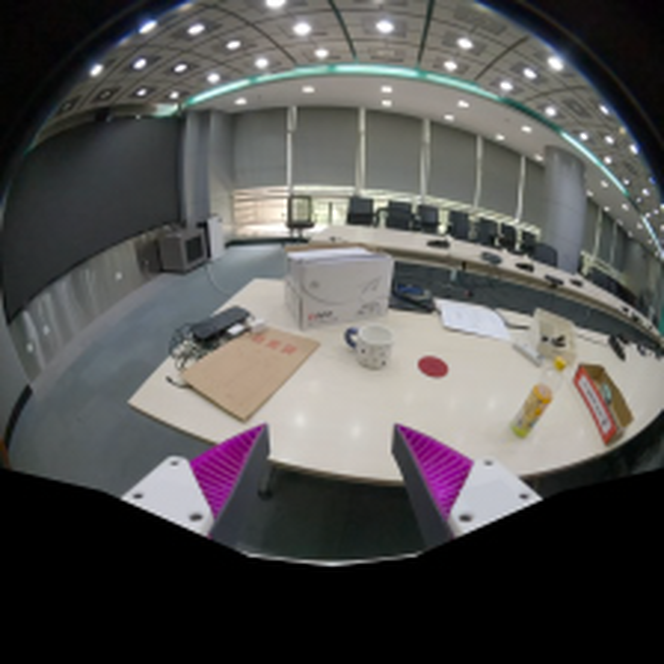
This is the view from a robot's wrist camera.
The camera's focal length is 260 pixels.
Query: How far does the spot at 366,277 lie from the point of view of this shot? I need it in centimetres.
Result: 80.2 centimetres
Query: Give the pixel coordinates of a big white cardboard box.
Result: 339,286
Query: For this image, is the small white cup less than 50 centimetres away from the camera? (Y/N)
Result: N
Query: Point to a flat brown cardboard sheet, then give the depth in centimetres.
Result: 247,369, 64.7 centimetres
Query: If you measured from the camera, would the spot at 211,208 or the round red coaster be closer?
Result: The round red coaster
